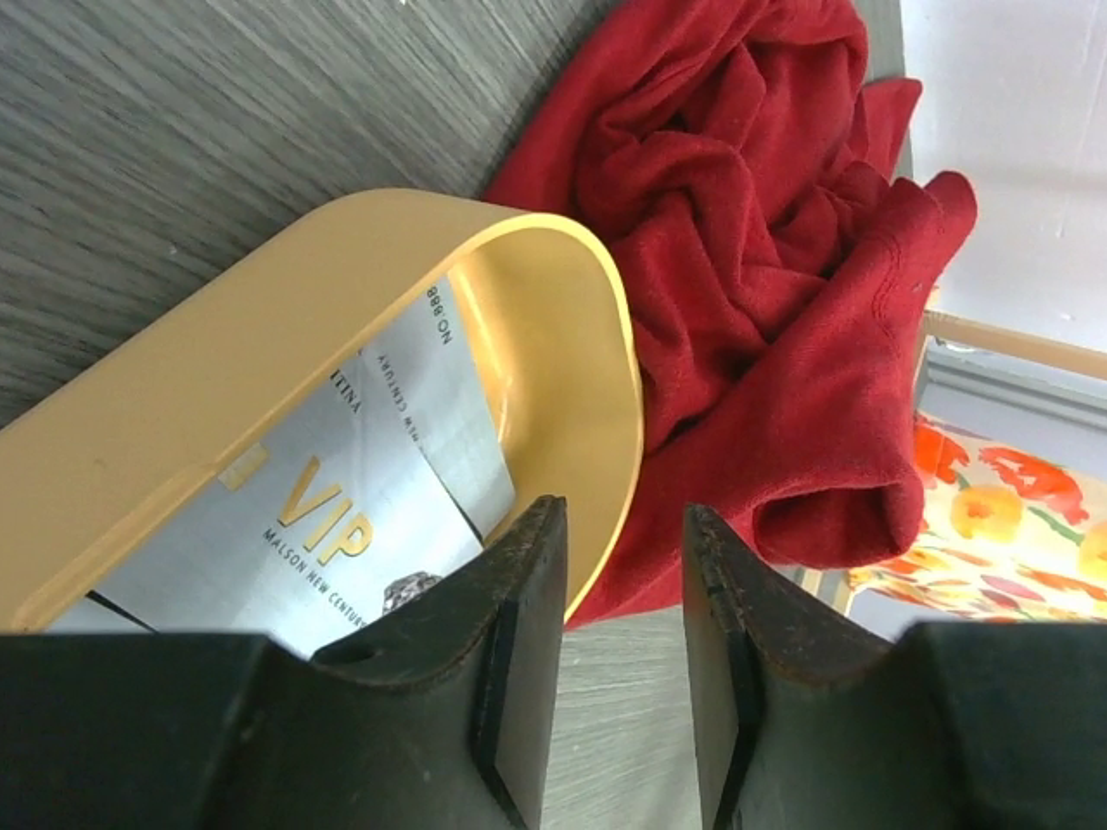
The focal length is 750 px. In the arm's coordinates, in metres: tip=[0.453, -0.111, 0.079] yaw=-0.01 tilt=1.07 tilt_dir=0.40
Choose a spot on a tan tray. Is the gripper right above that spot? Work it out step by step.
Tan tray: pixel (35, 514)
Spot straight below the gripper: (452, 449)
Offset right in the picture ≈ -0.078 m
Offset up in the picture ≈ 0.037 m (as if seen from straight overhead; perspective puts the point's pixel below the landing spot)
Picture right, in the arm's axes = (cos(yaw), sin(yaw)) = (cos(-0.01), sin(-0.01)) = (1.000, -0.010)
Picture up, in the arm's axes = (-sin(yaw), cos(yaw)) = (0.010, 1.000)
Move = offset right * picture right + offset up * picture up = -0.078 * (1.000, -0.010) + 0.037 * (0.010, 1.000) = (-0.078, 0.038) m
New position = tip + move = (0.453, -0.111) + (-0.078, 0.038) = (0.375, -0.073) m
Length of the move = sqrt((-0.078)^2 + 0.038^2) = 0.087 m
Lined up (within 0.02 m)? 0.087 >= 0.02, so no
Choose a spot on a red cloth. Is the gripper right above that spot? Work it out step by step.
Red cloth: pixel (711, 142)
Spot straight below the gripper: (452, 449)
Offset right in the picture ≈ 0.058 m
Offset up in the picture ≈ 0.061 m
Picture right, in the arm's axes = (cos(yaw), sin(yaw)) = (cos(-0.01), sin(-0.01)) = (1.000, -0.010)
Picture up, in the arm's axes = (-sin(yaw), cos(yaw)) = (0.010, 1.000)
Move = offset right * picture right + offset up * picture up = 0.058 * (1.000, -0.010) + 0.061 * (0.010, 1.000) = (0.059, 0.060) m
New position = tip + move = (0.453, -0.111) + (0.059, 0.060) = (0.512, -0.051) m
Length of the move = sqrt(0.059^2 + 0.060^2) = 0.084 m
Lined up (within 0.02 m)? 0.084 >= 0.02, so no
